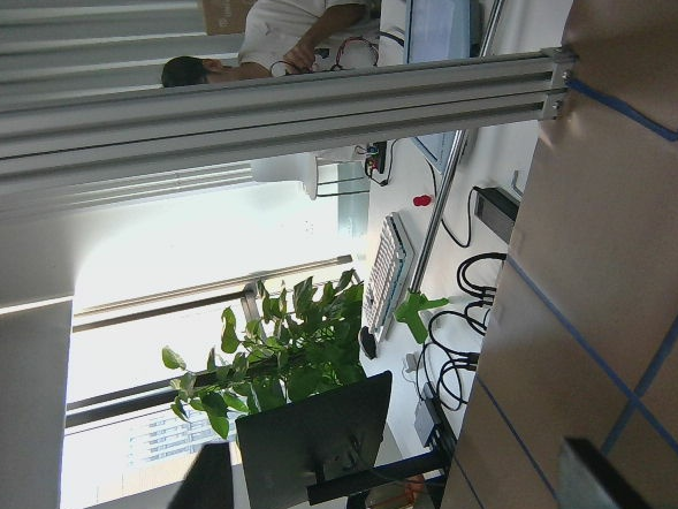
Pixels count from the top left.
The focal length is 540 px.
(1) Could you check if the surface at <569, 329> is closer to the camera than 100 cm? Write 1 for yes and 0 for no.
Solution: 1
(2) Could you check if the surface at <672, 192> is closer to the camera than 80 cm? Write 1 for yes and 0 for no.
Solution: 1
(3) Could you check if the surface at <254, 495> is closer to the camera than 300 cm? Write 1 for yes and 0 for no.
Solution: 1
(4) Could you check if the surface at <283, 12> is closer to the camera than 88 cm? Write 1 for yes and 0 for no.
Solution: 0
(5) Could you check if the surface at <264, 498> is closer to the camera than 80 cm? Write 1 for yes and 0 for no.
Solution: 0
(6) Could you check if the surface at <329, 420> is closer to the camera than 200 cm? Write 1 for yes and 0 for no.
Solution: 1
(7) In this picture, how far from the camera is the surface at <676, 122>?
Solution: about 42.3 cm
